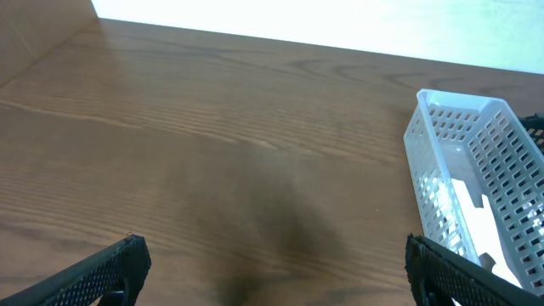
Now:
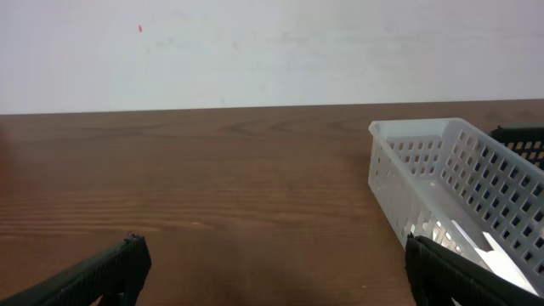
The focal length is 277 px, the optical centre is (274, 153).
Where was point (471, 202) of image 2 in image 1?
[483, 171]
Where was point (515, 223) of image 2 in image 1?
[508, 193]
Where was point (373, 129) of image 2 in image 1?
[420, 96]
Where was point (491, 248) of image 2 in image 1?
[482, 206]
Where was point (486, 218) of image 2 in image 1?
[489, 185]
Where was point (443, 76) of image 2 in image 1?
[516, 43]
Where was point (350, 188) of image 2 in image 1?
[387, 138]
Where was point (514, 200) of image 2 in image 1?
[515, 176]
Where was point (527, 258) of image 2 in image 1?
[505, 219]
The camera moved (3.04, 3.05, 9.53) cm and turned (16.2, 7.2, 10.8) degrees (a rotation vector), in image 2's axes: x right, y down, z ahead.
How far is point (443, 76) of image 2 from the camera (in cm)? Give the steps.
In image 1: (516, 43)
Lens distortion: small
Corrected for the turn = (516, 43) rotated by (-16.2, -7.2, -10.8) degrees = (431, 99)
Parallax in y = 99 - 76 = 23 px
Pixels from centre = 99 - 153 = -54 px
Depth = (focal length * move down - pixels from centre * move ahead) / parallax = (277 * 3.05 - (-54) * 9.53) / 23 = (844.85 - (-514.62)) / 23 = 1359.47 / 23 = 59.1 cm
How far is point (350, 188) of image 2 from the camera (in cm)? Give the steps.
In image 1: (387, 138)
Lens distortion: small
Corrected for the turn = (387, 138) rotated by (-16.2, -7.2, -10.8) degrees = (352, 199)
Parallax in y = 199 - 188 = 11 px
Pixels from centre = 199 - 153 = 46 px
Depth = (focal length * move down - pixels from centre * move ahead) / parallax = (277 * 3.05 - 46 * 9.53) / 11 = (844.85 - 438.38) / 11 = 406.47 / 11 = 37.0 cm
